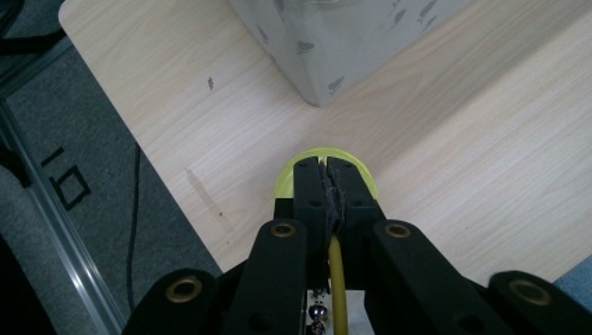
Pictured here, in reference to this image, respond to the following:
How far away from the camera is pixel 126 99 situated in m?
0.368

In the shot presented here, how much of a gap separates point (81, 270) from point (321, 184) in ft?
4.004

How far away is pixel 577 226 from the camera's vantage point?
0.296m

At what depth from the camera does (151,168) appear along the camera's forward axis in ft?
3.365

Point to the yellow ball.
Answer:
(282, 183)

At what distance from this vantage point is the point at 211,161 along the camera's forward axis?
0.346m

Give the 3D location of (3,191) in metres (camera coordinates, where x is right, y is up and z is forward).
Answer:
(-1.052, -0.087, 1.083)

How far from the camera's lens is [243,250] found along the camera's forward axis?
33.0 centimetres

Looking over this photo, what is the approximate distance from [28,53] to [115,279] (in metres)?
0.867

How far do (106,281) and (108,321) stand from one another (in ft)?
0.425

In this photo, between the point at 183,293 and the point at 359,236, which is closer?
the point at 183,293

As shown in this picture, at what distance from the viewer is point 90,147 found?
106.5 centimetres

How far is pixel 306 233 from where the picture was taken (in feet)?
0.244

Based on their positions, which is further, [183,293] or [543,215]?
[543,215]

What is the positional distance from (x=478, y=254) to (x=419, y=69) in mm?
203

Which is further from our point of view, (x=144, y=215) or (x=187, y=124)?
(x=144, y=215)

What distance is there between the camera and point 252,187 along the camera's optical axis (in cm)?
33.7

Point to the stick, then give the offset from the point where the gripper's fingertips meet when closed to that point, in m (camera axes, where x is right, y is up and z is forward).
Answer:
[337,279], offset (0.001, -0.022, -0.035)

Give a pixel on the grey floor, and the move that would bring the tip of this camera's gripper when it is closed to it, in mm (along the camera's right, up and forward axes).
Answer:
[70, 210], offset (-796, -140, 934)

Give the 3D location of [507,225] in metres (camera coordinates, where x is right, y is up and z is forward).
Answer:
(0.213, -0.058, 0.303)
